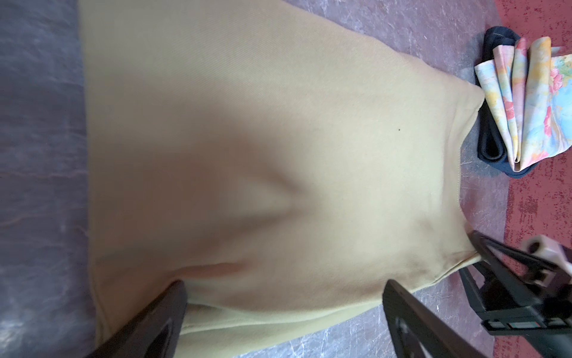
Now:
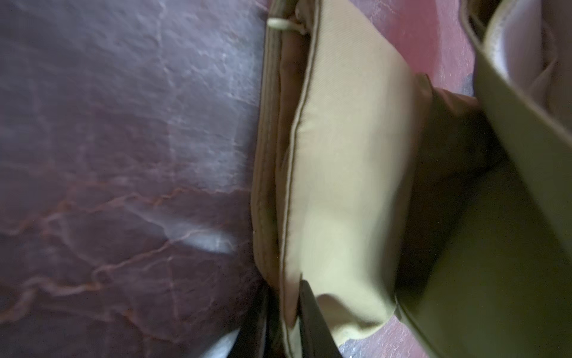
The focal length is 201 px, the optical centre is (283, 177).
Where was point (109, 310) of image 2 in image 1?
out of view
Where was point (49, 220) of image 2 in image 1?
out of view
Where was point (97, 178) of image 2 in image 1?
out of view
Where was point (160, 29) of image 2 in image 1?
out of view
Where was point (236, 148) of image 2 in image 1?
[72, 130]
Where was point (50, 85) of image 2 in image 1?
out of view
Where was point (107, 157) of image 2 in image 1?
out of view
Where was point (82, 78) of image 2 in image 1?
out of view
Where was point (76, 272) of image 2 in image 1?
out of view
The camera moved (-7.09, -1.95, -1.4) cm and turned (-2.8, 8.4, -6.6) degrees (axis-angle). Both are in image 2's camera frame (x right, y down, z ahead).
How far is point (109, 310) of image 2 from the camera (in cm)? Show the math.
Match in image 1: out of view, so can't triangulate
Depth by eye ≈ 5.8 cm
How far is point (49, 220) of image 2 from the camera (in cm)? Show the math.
Match in image 1: out of view, so can't triangulate
Depth by eye ≈ 4.8 cm
